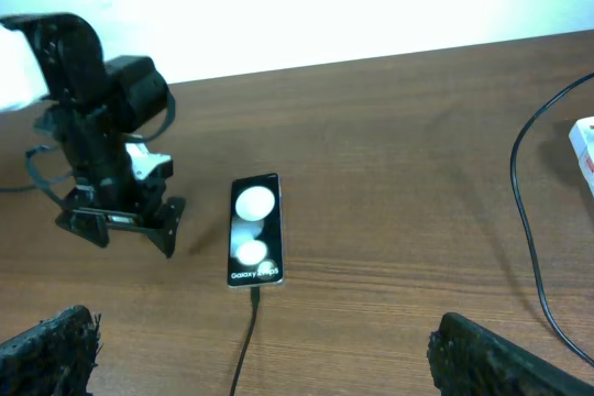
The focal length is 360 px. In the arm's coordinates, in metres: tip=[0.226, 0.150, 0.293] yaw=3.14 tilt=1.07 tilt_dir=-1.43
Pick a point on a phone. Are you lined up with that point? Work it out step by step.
Phone: at (254, 263)
Going straight down, the gripper lands: below the picture
Offset right in the picture ≈ -0.096 m
Offset up in the picture ≈ 0.166 m
Picture right, in the arm's axes = (cos(yaw), sin(yaw)) = (cos(3.14), sin(3.14)) = (-1.000, 0.002)
Picture up, in the arm's axes = (-sin(yaw), cos(yaw)) = (-0.002, -1.000)
Move = offset right × picture right + offset up × picture up = -0.096 × (-1.000, 0.002) + 0.166 × (-0.002, -1.000) = (0.096, -0.166) m
Target = tip + move = (0.226, 0.150) + (0.096, -0.166) = (0.322, -0.016) m
Length of the move = √(0.096² + (-0.166)²) = 0.192 m
Lined up (within 0.02 m)? 0.192 ≥ 0.02, so no
